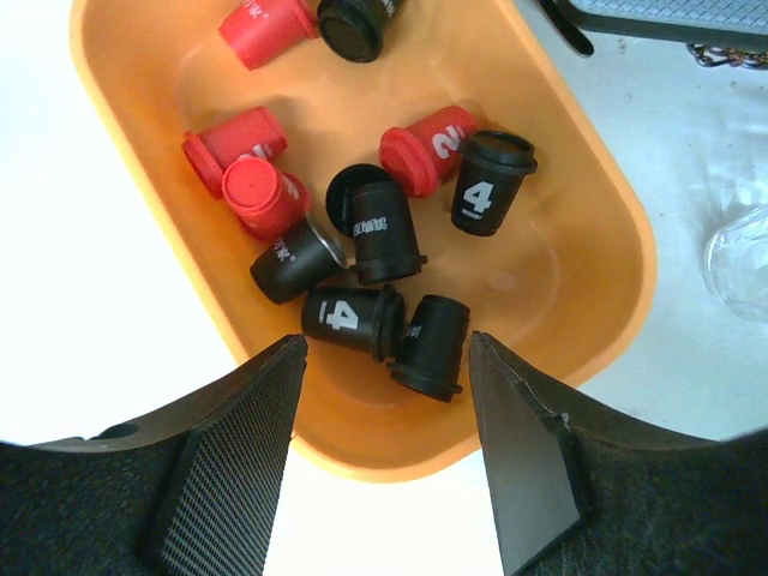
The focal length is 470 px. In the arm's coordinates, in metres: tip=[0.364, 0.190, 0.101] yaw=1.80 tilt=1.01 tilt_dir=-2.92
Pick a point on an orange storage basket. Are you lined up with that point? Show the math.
Orange storage basket: at (600, 258)
Spot straight below the gripper: (374, 350)
Gap right in the picture ≈ 0.097 m
Gap up in the picture ≈ 0.039 m
Picture right, in the arm's axes = (cos(yaw), sin(yaw)) = (cos(1.80), sin(1.80)) = (-0.227, 0.974)
Picture up, in the arm's axes = (-sin(yaw), cos(yaw)) = (-0.974, -0.227)
Move = gap right · picture right + gap up · picture up = 0.097 · (-0.227, 0.974) + 0.039 · (-0.974, -0.227) = (-0.060, 0.086) m
Goal = tip + move = (0.364, 0.190) + (-0.060, 0.086) = (0.304, 0.276) m
Distance to move = √((-0.060)² + 0.086²) = 0.105 m
Lined up (within 0.02 m)? 0.105 ≥ 0.02, so no
